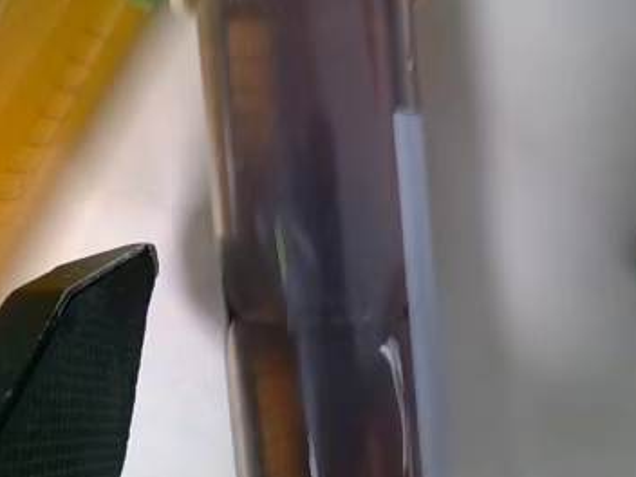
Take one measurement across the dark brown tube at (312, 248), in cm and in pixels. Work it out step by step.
True span ~ 2.7 cm
Opposite edges: (220, 252), (431, 243)
Apparent span = sqrt((431 - 220)**2 + (252 - 243)**2) = 211 px
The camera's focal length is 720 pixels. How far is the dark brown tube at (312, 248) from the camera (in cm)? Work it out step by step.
Depth = focal length * true span / apparent span = 720 * 2.7 / 211 = 9.2 cm
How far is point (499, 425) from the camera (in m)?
0.108
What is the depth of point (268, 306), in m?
0.090
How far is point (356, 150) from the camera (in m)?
0.088
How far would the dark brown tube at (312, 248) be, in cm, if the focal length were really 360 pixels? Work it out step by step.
Depth = focal length * true span / apparent span = 360 * 2.7 / 211 = 4.6 cm
